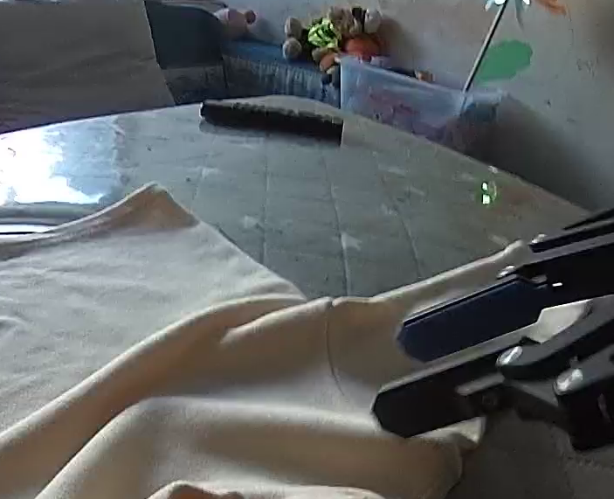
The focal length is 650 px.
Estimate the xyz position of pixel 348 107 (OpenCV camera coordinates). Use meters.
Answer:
(0.133, -0.432, 1.933)

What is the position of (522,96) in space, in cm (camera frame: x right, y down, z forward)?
(62.8, -46.1, 177.7)

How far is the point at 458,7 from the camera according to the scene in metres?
1.887

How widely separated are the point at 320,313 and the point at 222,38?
7.337 feet

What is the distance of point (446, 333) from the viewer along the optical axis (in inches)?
9.84

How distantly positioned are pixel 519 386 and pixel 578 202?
171.9 cm

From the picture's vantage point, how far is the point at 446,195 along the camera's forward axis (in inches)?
23.91

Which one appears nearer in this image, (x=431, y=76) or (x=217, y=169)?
(x=217, y=169)

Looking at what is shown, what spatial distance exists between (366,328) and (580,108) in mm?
1591

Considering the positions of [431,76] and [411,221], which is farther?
[431,76]

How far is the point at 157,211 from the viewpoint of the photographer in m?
0.441

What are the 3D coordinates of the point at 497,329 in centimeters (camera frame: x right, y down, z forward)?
(7.5, 2.8, 24.7)

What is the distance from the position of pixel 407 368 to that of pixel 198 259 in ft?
0.487

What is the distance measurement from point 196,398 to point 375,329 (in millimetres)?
107

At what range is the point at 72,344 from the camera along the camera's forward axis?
0.299 m

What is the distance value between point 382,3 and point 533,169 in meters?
0.747

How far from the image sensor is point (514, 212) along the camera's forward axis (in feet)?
1.982

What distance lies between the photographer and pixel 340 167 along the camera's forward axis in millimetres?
630

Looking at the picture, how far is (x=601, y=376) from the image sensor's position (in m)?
0.142

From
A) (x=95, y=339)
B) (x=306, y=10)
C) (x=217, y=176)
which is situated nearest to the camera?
(x=95, y=339)

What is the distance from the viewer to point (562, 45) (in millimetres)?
1656

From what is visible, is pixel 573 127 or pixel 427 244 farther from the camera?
pixel 573 127

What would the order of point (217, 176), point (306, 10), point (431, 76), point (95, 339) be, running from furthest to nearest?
1. point (306, 10)
2. point (431, 76)
3. point (217, 176)
4. point (95, 339)
